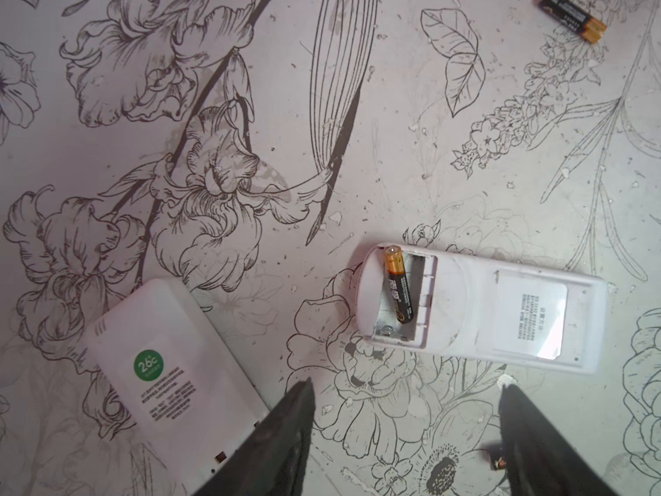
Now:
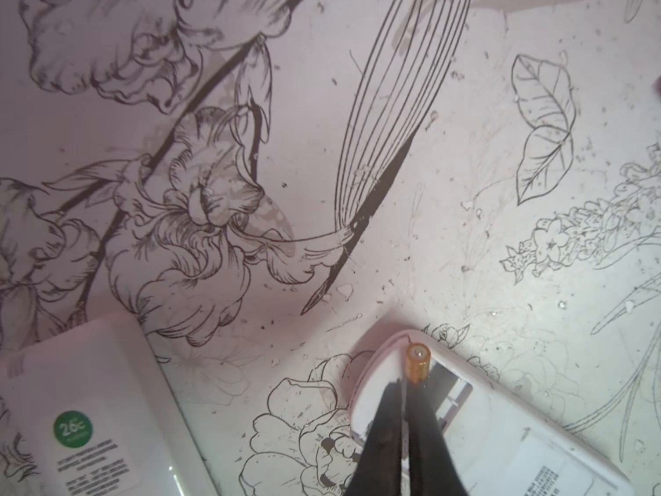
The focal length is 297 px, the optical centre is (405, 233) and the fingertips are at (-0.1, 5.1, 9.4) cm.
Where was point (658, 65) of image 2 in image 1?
out of view
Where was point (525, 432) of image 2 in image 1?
[496, 275]
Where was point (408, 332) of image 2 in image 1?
[391, 238]
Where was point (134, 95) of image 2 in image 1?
[153, 113]
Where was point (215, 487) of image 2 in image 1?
[267, 407]
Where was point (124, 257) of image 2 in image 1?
[164, 234]
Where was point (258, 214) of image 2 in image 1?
[257, 176]
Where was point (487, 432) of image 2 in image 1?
[465, 287]
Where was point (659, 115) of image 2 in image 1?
[542, 23]
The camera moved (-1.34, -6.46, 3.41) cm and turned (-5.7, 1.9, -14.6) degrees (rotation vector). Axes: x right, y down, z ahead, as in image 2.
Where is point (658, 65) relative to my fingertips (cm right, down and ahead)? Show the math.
Match in image 1: out of view, so can't triangulate
Depth ≈ 14.7 cm
Right of the camera ≈ 12.6 cm
Down from the camera ≈ -7.8 cm
Offset = (right, down, depth) - fingertips = (12.6, -7.8, 14.7) - (-0.1, 5.1, 9.4) = (12.7, -12.9, 5.3) cm
Would closing now pinch that exact spot? no
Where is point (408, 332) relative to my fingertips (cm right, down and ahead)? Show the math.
Match in image 1: (391, 238)
Lens distortion: small
Without the rotation = (391, 238) rotated by (5.7, -1.9, 14.6) degrees = (384, 204)
Shift in y = 204 - 332 = -128 px
Pixels from centre = 204 - 233 = -29 px
Depth = (focal length · move down - pixels from centre · move ahead) / shift = (297 · (-6.46) - (-29) · 3.41) / (-128) = (-1918.62 - (-98.89)) / (-128) = -1819.73 / (-128) = 14.2 cm
Right of the camera ≈ 0.2 cm
Down from the camera ≈ 4.4 cm
Offset = (right, down, depth) - fingertips = (0.2, 4.4, 14.2) - (-0.1, 5.1, 9.4) = (0.3, -0.7, 4.8) cm
Would closing now pinch that exact spot? no
